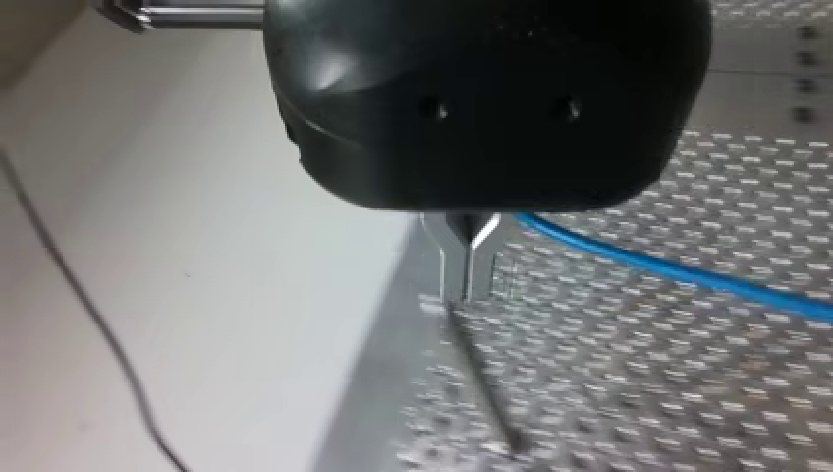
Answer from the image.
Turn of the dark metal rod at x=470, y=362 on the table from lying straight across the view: 70°
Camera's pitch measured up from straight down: 40°
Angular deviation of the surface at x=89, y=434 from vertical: 90°
